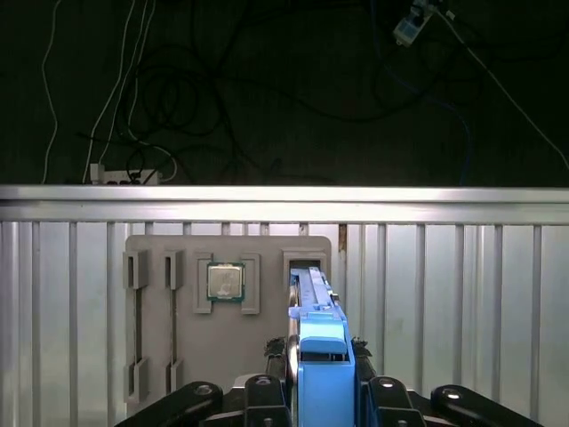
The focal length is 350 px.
Please report the distance between the lens and the point at [371, 97]. In mm, please. 1190
Going by depth from the camera, is the point at [116, 386] the nearer one relative to the point at [313, 101]? (yes/no) Yes
How far into the scene is the point at [306, 14], counting from the camera (mm)? 1179
Tell me the distance between the camera and the point at [284, 152]. In mm, please. 1197
please estimate depth for the point at [554, 48]
In mm, please. 1182
What's the distance from my viewpoint to the point at [316, 115] (mm)? 1193
